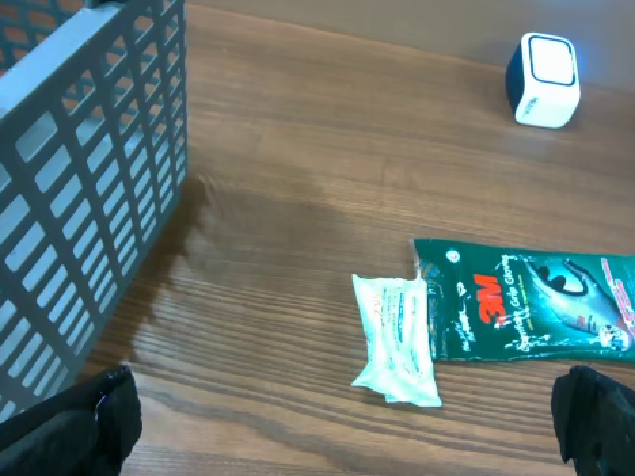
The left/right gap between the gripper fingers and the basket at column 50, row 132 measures 15.7 centimeters to the left.
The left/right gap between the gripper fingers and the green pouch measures 18.2 centimeters to the right.
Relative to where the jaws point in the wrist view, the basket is 2.0 centimeters up.
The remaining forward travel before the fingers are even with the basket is 15.6 centimeters.
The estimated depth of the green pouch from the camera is 46.5 centimeters.
